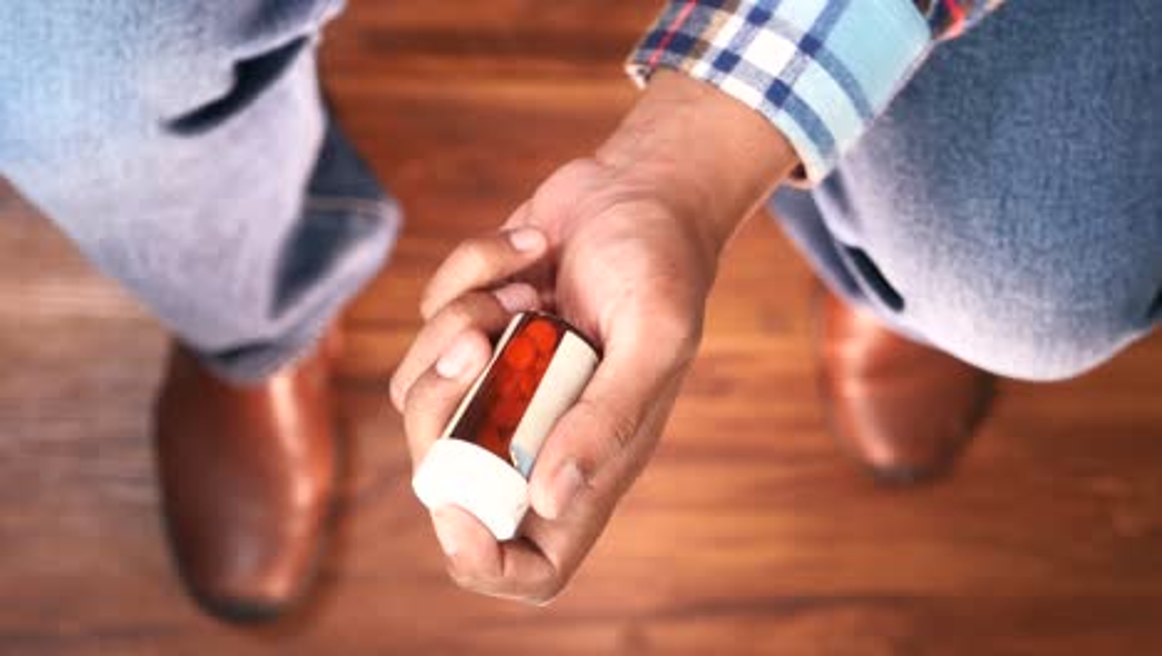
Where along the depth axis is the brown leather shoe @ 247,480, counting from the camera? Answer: ~1.326 meters
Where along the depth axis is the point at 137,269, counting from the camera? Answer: ~1.117 meters
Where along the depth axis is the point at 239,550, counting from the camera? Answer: ~1.312 meters
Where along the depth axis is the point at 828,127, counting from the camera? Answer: ~0.951 meters
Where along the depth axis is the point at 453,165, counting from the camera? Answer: ~1.475 meters
